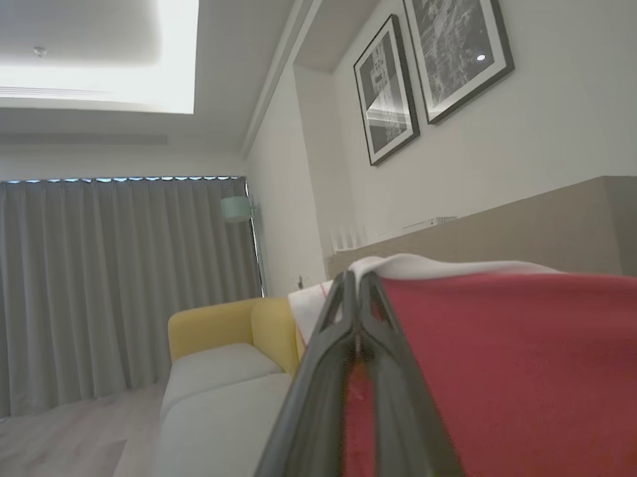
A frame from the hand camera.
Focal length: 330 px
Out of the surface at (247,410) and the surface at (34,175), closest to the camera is the surface at (247,410).
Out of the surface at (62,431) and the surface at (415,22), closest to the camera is the surface at (415,22).
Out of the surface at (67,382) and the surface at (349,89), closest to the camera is the surface at (349,89).
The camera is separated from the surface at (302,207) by 7.5 ft.
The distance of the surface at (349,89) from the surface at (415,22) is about 2.3 ft.
